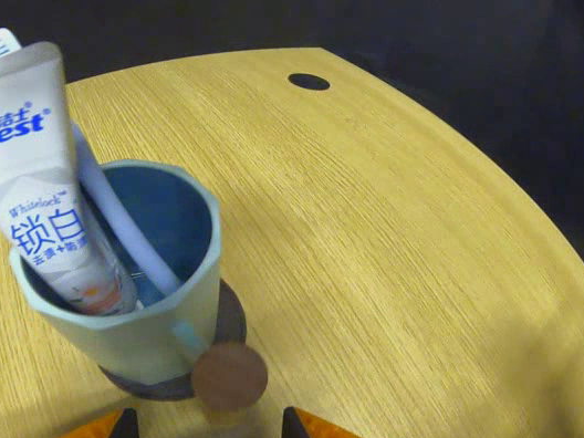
From the camera's viewpoint, the farther of the wooden desktop near 410,241 and pixel 232,135 is pixel 232,135.
Along the camera's viewing axis, pixel 264,49 is 55.1 cm out.
The range from the camera to pixel 336,393 is 19.2 cm.
How much farther pixel 310,40 is than pixel 475,397 from the camera: 37.1 cm.
